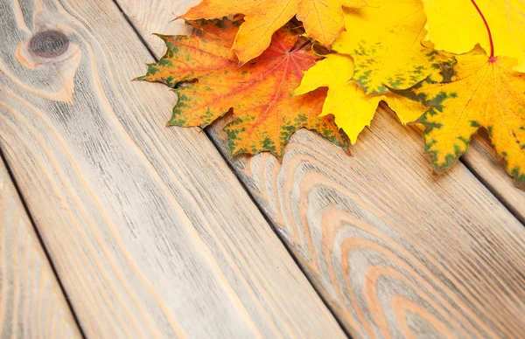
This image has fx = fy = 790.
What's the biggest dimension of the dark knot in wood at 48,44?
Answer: 0.027 m.
